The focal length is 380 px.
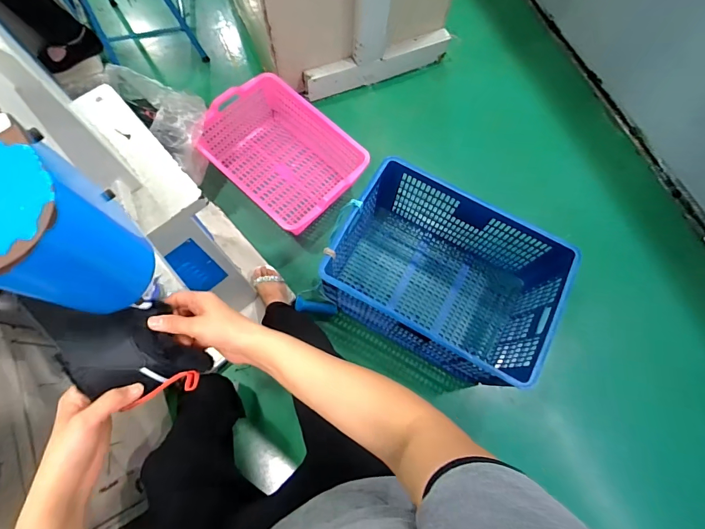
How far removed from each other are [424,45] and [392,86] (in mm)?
174

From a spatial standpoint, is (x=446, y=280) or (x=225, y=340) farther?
(x=446, y=280)

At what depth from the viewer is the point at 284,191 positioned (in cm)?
128.2

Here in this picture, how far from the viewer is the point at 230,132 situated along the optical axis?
1.28m

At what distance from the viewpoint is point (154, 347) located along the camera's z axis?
40.8 cm

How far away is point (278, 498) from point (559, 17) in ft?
5.88

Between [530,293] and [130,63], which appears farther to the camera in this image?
[130,63]

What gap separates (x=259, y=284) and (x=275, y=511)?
0.63 m

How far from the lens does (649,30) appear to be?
117.8 cm

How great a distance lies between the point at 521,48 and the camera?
5.248 feet

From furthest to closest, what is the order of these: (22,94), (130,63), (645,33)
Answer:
(130,63) → (645,33) → (22,94)

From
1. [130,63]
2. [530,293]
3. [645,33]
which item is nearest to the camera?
[530,293]

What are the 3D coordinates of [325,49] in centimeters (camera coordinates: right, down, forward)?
(-8.8, -71.2, 125.9)

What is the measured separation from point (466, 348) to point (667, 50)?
1.07 meters

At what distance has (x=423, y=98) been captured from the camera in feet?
5.25

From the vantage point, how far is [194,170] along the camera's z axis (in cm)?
117.5

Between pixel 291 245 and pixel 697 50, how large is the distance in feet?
4.20

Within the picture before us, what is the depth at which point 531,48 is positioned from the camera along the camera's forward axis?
5.118ft

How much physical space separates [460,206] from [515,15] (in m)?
1.04

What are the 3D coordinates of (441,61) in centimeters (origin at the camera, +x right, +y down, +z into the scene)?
(33.6, -76.4, 143.2)

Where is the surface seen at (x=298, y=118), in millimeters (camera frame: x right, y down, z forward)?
(-184, -500, 1301)

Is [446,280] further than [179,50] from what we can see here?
No

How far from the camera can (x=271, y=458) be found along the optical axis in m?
1.08
